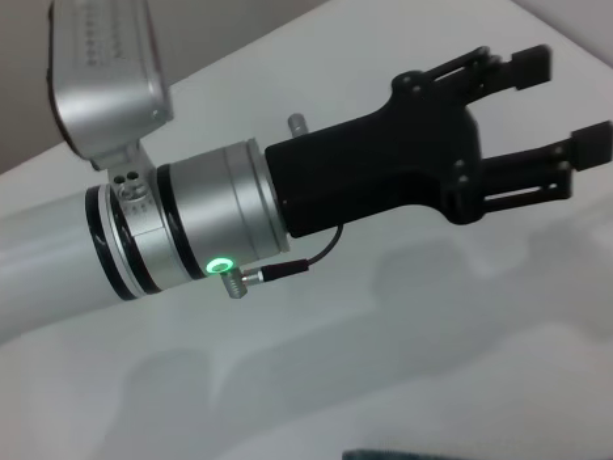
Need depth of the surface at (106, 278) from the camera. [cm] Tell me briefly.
31.8 centimetres from the camera.
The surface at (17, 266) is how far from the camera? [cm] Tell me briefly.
Looks like 31.1 centimetres.
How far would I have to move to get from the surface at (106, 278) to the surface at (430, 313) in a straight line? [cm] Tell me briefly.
Estimated: 23.1 centimetres.
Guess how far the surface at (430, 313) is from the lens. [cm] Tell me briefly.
It's 48.5 centimetres away.
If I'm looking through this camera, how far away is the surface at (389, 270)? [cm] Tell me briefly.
51.7 centimetres from the camera.
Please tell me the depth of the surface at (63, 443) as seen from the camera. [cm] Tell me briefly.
Estimated at 49.9 centimetres.
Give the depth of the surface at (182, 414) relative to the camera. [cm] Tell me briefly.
About 48.7 centimetres.
